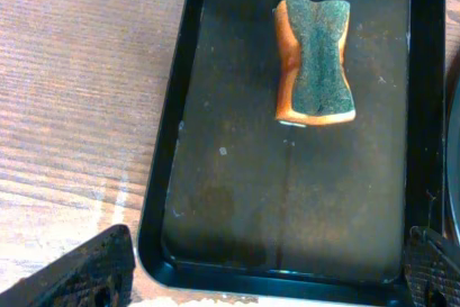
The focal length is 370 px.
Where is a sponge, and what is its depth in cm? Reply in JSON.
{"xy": [316, 104], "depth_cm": 25.0}
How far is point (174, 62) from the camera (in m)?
0.231
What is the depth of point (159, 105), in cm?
26.1
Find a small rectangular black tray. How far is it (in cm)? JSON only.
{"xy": [251, 241], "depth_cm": 24.8}
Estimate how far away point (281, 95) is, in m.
0.260
